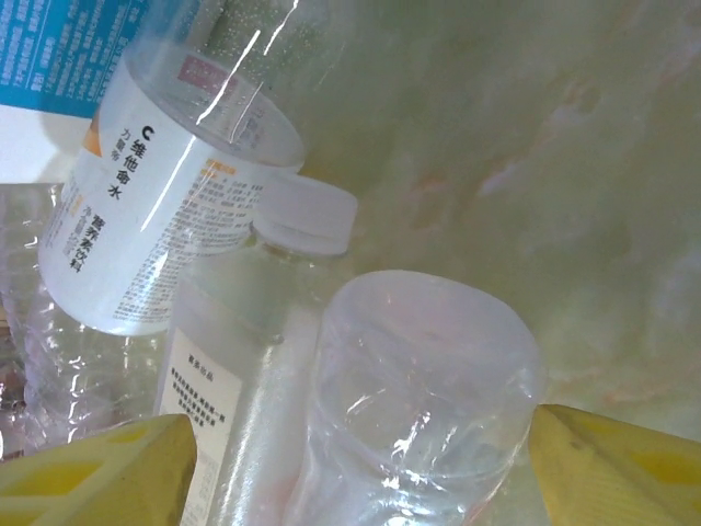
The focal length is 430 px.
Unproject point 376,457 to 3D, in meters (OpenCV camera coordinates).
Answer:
(0.007, 0.057, 0.125)

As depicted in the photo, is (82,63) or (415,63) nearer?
(415,63)

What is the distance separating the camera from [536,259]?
0.412 feet

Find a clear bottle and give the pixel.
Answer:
(421, 384)

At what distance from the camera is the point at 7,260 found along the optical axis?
24.0cm

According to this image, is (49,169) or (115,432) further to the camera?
(49,169)

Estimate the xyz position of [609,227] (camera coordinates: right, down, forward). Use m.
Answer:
(0.069, -0.010, 0.114)

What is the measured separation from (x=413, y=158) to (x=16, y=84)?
0.147m

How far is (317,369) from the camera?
0.446 ft

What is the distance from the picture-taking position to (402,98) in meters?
0.146

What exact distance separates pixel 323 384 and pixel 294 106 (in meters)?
0.110

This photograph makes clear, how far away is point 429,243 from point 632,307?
6.1 cm

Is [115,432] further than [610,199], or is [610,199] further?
[610,199]

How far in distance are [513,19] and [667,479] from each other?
120 millimetres

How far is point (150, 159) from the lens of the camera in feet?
0.413

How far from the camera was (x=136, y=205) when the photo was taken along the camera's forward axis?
0.439ft

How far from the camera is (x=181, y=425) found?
0.089 metres

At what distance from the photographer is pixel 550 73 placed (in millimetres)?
119
